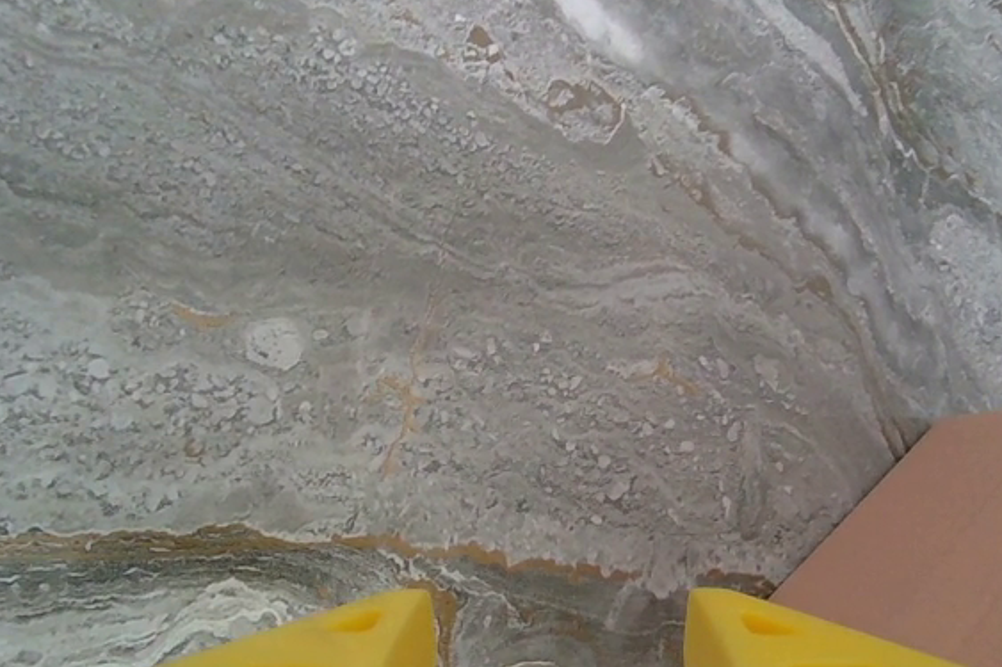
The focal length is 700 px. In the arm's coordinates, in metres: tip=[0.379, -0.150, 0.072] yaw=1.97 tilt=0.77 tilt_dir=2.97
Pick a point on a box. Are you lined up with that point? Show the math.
Box: at (970, 561)
Where the gripper would land if it went straight down: (431, 580)
Offset right in the picture ≈ 0.102 m
Offset up in the picture ≈ 0.003 m
Picture right, in the arm's axes = (cos(yaw), sin(yaw)) = (cos(1.97), sin(1.97)) = (-0.389, 0.921)
Picture up, in the arm's axes = (-sin(yaw), cos(yaw)) = (-0.921, -0.389)
Move = offset right × picture right + offset up × picture up = 0.102 × (-0.389, 0.921) + 0.003 × (-0.921, -0.389) = (-0.042, 0.093) m
Goal = tip + move = (0.379, -0.150) + (-0.042, 0.093) = (0.337, -0.057) m
Length of the move = √((-0.042)² + 0.093²) = 0.102 m
Lined up (within 0.02 m)? 0.102 ≥ 0.02, so no
